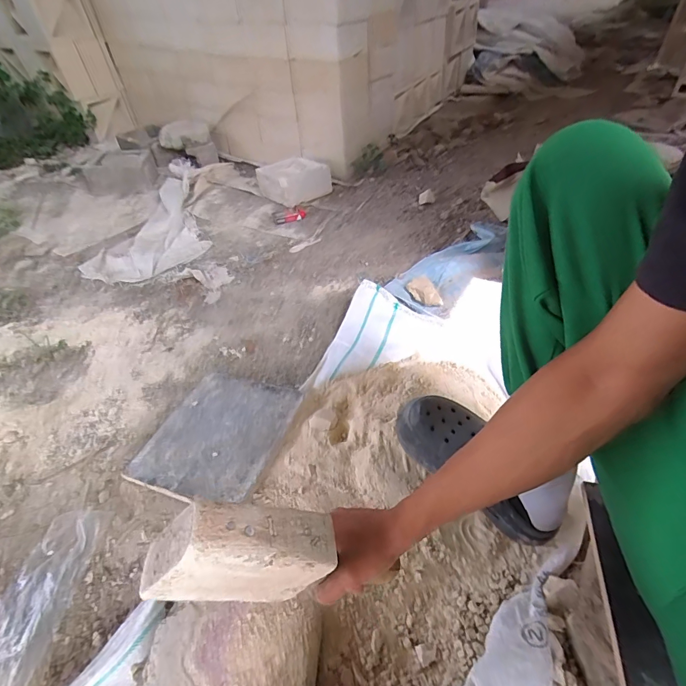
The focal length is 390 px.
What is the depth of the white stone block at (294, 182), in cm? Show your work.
Endpoints: (259, 191), (330, 170)
Actual size: about 28.5 cm
Size in the image = sqrt((330 - 259)^2 + (191 - 170)^2) = 74 px
Distance from the camera = focal length * actual size / size in the image = 390 * 28.5 / 74 = 150.2 cm
